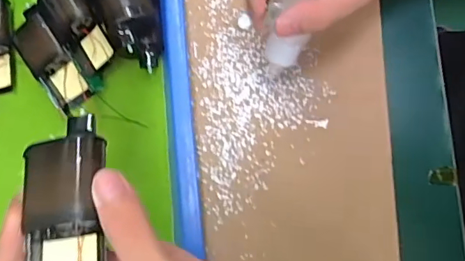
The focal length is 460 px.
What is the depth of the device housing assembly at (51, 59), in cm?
36.3
